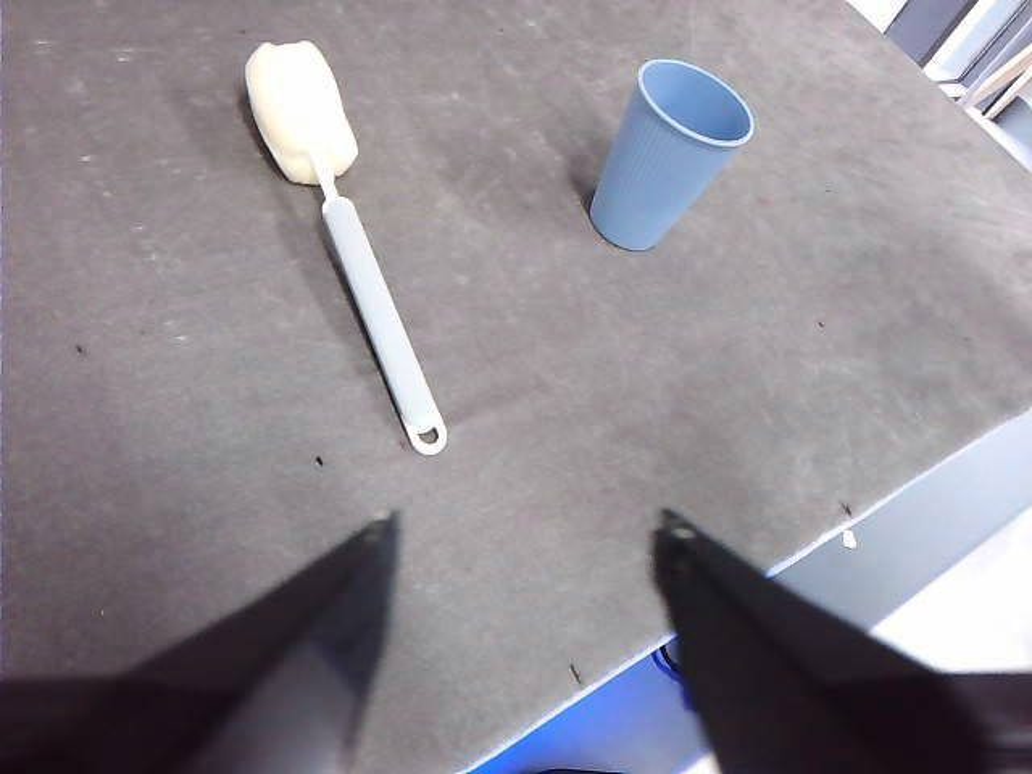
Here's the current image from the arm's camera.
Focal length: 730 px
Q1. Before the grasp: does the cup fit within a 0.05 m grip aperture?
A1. no

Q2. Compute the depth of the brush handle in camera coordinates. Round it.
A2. Roughly 0.38 m.

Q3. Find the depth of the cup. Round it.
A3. 0.45 m or so.

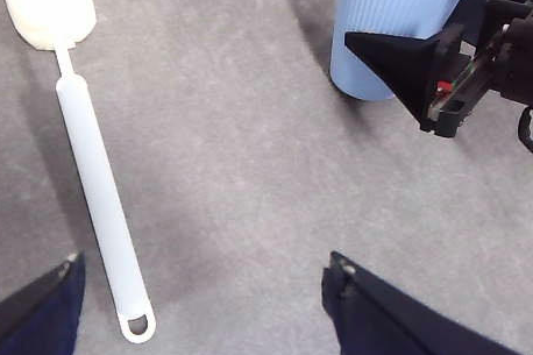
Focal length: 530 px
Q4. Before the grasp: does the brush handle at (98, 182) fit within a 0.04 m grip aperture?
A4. yes

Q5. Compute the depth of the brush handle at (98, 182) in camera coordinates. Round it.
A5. Roughly 0.31 m.

